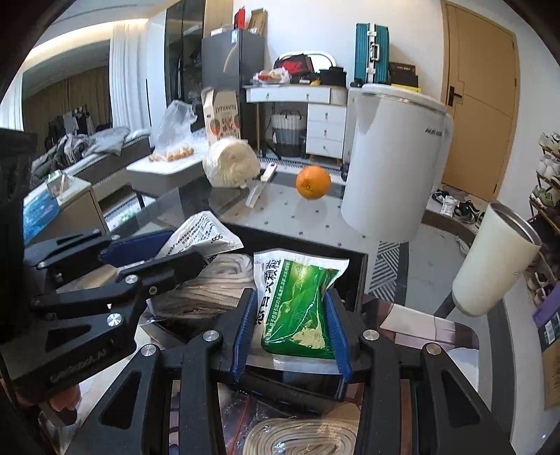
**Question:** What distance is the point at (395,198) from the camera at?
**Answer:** About 27.1 centimetres.

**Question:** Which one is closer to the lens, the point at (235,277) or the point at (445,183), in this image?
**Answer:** The point at (235,277) is in front.

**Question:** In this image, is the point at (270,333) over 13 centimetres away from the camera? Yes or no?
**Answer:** no

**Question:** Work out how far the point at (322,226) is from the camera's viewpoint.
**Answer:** 33.6 centimetres, roughly.

